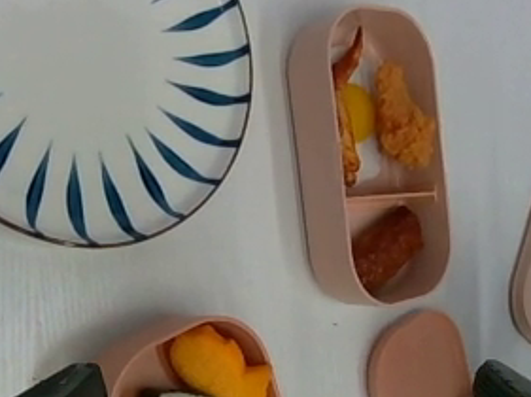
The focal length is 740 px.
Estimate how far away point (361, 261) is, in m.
0.490
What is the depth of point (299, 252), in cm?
47.5
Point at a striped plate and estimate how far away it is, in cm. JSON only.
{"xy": [51, 14], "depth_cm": 36.1}
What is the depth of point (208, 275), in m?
0.430
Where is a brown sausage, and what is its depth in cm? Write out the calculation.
Location: (388, 244)
Endpoints: (370, 227), (402, 266)
Size in the image = sqrt((402 - 370)^2 + (266 - 227)^2) = 50 px
True size: about 3.6 cm
Depth = focal length * true size / size in the image = 740 * 3.6 / 50 = 53.3 cm
